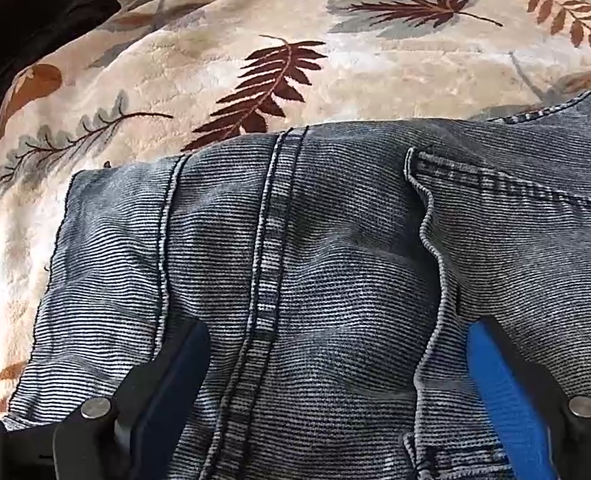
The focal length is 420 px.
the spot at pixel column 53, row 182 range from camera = 0.24 m
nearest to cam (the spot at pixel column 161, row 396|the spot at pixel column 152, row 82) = The spot at pixel column 161, row 396
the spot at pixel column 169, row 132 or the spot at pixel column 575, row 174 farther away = The spot at pixel column 169, row 132
